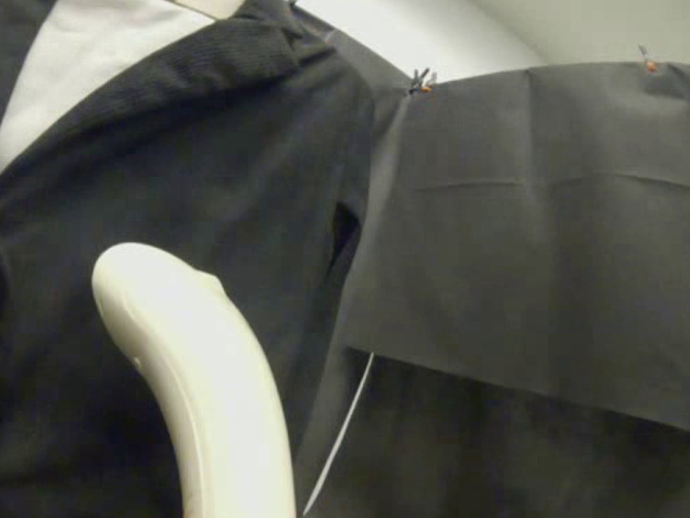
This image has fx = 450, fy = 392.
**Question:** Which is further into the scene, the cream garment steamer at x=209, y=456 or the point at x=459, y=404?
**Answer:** the point at x=459, y=404

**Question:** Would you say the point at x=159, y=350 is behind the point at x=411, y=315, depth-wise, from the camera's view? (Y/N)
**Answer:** N

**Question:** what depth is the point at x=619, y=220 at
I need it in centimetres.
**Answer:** about 55.0 centimeters

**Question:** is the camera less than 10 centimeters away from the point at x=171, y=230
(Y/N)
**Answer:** N

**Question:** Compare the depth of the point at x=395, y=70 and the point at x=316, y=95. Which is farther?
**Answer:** the point at x=395, y=70

